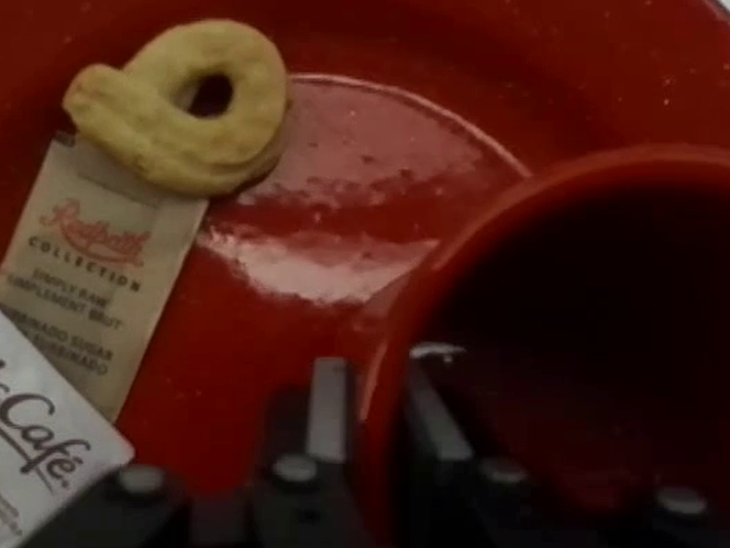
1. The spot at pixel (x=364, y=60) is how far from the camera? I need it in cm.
26.5
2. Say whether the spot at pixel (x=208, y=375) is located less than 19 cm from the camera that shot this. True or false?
False.
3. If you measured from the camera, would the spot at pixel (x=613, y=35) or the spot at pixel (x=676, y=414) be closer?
spot at pixel (x=676, y=414)
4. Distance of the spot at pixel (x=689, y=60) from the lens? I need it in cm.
26.2
